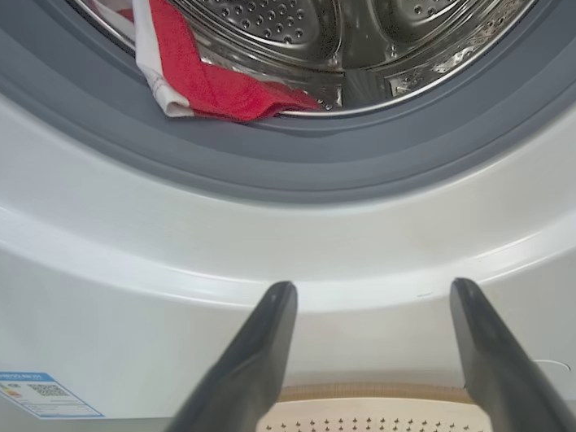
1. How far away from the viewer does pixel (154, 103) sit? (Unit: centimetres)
24 centimetres
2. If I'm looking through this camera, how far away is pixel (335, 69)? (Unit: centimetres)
53 centimetres
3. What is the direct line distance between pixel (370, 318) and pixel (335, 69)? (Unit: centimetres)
37 centimetres
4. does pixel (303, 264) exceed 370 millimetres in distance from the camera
no
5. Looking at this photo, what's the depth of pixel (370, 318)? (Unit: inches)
11 inches
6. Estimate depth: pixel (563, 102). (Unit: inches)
7 inches
